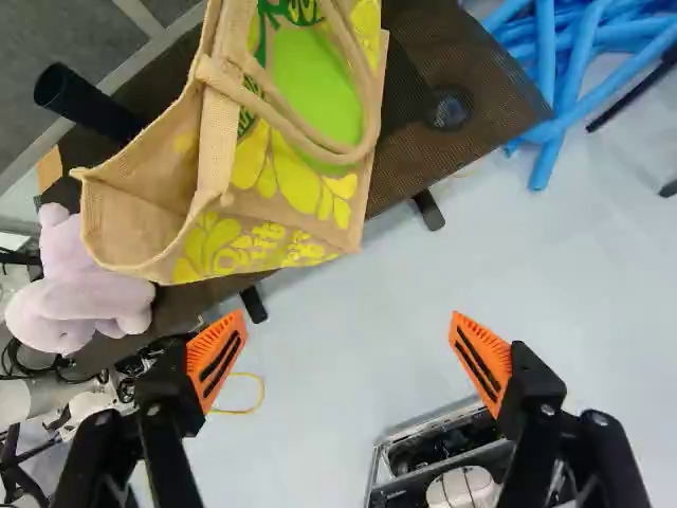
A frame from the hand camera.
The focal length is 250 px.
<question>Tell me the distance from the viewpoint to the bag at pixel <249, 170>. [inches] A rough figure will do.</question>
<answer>That's 11 inches.</answer>
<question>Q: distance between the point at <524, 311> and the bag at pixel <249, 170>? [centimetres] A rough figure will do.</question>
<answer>Close to 106 centimetres.</answer>
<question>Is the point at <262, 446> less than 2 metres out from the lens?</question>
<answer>yep</answer>
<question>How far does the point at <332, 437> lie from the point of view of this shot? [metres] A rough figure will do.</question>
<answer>Looks like 1.04 metres.</answer>
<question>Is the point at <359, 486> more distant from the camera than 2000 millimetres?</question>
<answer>nope</answer>
